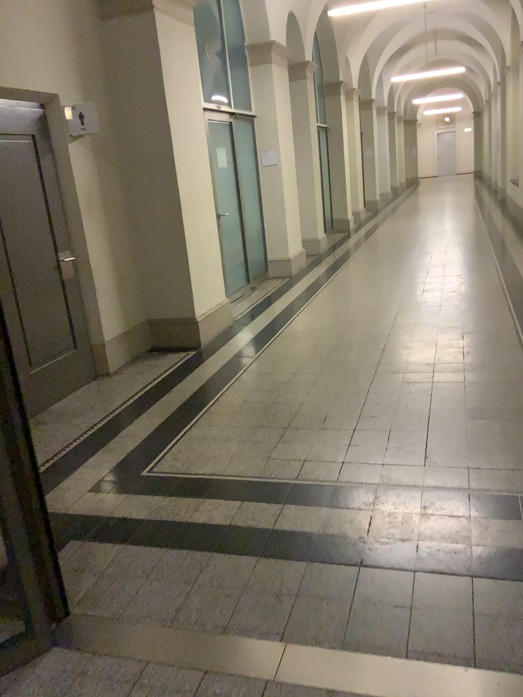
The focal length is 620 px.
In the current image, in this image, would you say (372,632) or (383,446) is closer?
(372,632)

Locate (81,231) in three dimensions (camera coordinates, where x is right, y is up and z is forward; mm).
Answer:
(-1391, 904, 4769)

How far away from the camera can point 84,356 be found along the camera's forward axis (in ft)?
16.1

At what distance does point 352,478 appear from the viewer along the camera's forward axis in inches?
119

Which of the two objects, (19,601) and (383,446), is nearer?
(19,601)

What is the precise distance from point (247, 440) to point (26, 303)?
189 centimetres

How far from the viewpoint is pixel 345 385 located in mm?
4242

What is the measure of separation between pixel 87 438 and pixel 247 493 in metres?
1.30

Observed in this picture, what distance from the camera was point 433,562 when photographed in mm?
2322

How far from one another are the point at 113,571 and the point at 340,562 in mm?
899

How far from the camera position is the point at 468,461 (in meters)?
3.05

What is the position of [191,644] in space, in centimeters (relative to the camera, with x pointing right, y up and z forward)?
(-23, -97, 204)

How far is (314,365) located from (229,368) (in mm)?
668

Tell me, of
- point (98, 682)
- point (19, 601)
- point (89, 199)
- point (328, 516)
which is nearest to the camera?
point (98, 682)

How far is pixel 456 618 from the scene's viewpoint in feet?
6.71

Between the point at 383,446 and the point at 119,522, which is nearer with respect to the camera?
the point at 119,522

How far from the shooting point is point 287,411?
12.9 ft

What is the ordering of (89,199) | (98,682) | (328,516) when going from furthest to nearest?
1. (89,199)
2. (328,516)
3. (98,682)

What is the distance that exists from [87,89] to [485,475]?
4076 millimetres

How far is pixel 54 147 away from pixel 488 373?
11.2 ft

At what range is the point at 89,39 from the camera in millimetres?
4911

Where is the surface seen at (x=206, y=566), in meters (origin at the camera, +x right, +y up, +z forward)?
(-0.22, -0.86, 2.45)

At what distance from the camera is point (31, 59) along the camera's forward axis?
4219 millimetres
